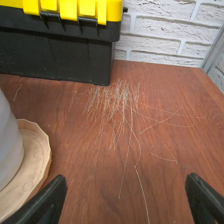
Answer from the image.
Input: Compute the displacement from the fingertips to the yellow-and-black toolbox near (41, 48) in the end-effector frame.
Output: left 7.5 inches / up 3.0 inches / forward 9.4 inches
